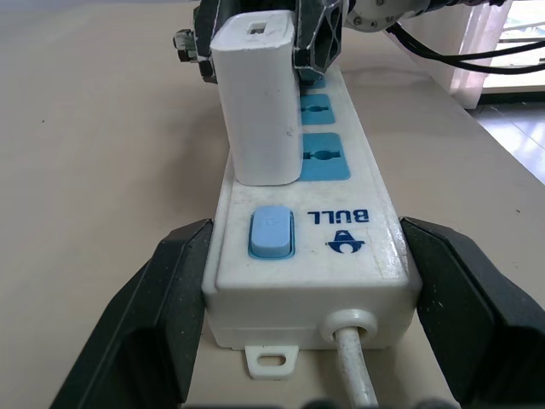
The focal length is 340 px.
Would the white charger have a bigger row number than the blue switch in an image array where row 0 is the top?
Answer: no
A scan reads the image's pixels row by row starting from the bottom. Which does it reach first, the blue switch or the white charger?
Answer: the blue switch
